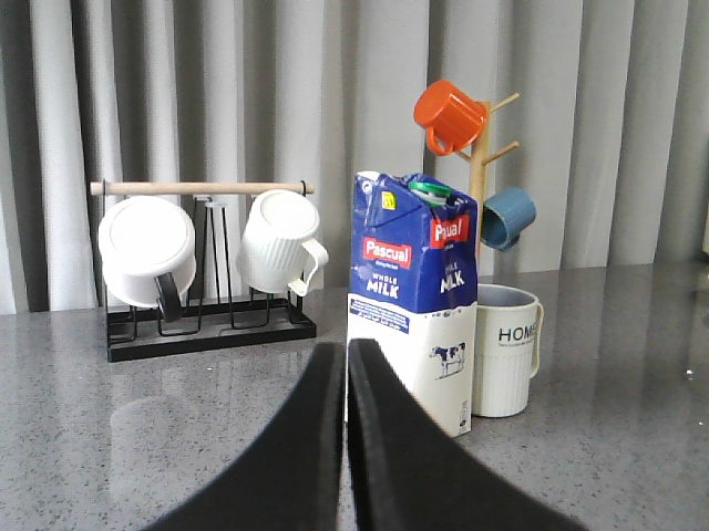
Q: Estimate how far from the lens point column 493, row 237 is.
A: roughly 79.6 cm
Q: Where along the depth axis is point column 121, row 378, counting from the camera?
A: roughly 50.4 cm
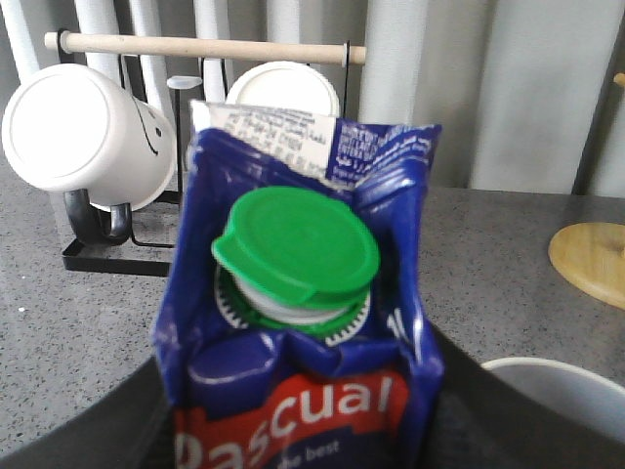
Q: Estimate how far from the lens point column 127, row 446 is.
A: roughly 6.2 cm
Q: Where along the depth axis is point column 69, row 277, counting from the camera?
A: roughly 39.1 cm
